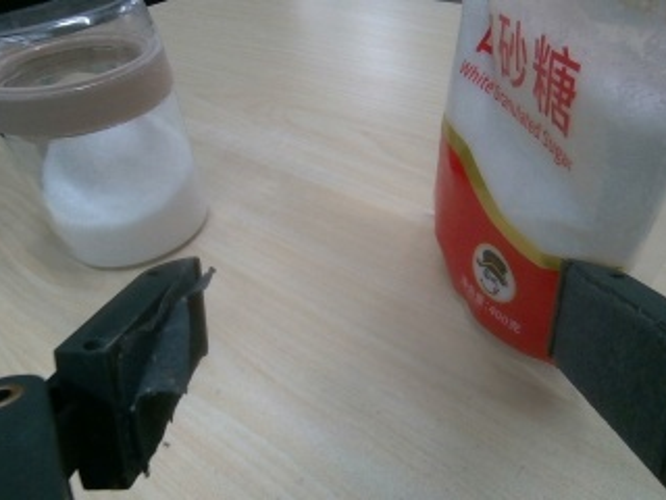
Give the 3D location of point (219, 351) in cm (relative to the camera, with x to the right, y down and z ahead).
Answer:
(-4.7, 4.2, 18.9)

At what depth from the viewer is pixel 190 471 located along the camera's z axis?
15.2cm

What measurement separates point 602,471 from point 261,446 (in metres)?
0.114

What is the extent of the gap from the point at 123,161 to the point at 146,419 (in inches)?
6.00

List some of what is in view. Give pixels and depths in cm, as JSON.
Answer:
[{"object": "jar", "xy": [90, 134], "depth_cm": 18.0}, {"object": "pouch", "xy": [569, 146], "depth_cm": 12.4}]

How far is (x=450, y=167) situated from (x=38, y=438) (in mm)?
165

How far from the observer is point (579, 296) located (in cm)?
9.4

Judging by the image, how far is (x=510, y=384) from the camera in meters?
0.172

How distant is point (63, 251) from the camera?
244 mm

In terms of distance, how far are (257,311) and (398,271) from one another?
0.070 m

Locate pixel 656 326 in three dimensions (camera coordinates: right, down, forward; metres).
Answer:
(0.053, 0.012, 0.073)

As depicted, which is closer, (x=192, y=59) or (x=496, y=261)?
(x=496, y=261)

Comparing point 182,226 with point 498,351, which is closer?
point 498,351

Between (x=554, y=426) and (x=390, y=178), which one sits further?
(x=390, y=178)

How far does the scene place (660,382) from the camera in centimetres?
7.1

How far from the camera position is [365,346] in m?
0.188

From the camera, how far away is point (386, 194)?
0.264 meters

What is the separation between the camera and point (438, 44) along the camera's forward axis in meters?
0.435
